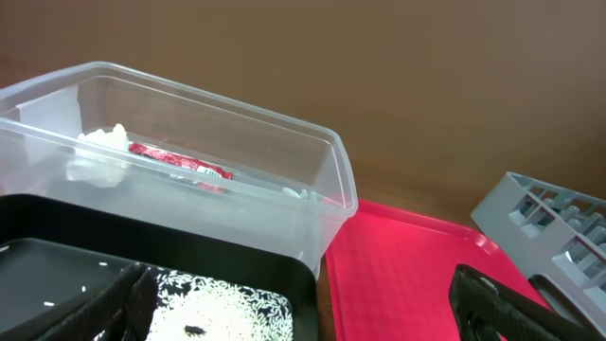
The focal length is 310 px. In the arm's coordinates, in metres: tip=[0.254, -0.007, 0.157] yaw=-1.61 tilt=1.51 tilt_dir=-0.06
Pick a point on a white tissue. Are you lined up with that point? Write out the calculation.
White tissue: at (93, 169)
Going straight down, the gripper lands: below the image
Gap right in the image ≈ -0.144 m
Gap up in the image ≈ 0.143 m
Image right, in the arm's axes = (cos(yaw), sin(yaw)) = (cos(-1.61), sin(-1.61)) = (-0.039, -0.999)
Image up, in the arm's axes = (-sin(yaw), cos(yaw)) = (0.999, -0.039)
Move = gap right × image right + gap up × image up = -0.144 × (-0.039, -0.999) + 0.143 × (0.999, -0.039) = (0.148, 0.138) m
Target = tip + move = (0.254, -0.007) + (0.148, 0.138) = (0.402, 0.131) m
Length of the move = √(0.148² + 0.138²) = 0.202 m
Lined up (within 0.02 m)? 0.202 ≥ 0.02, so no
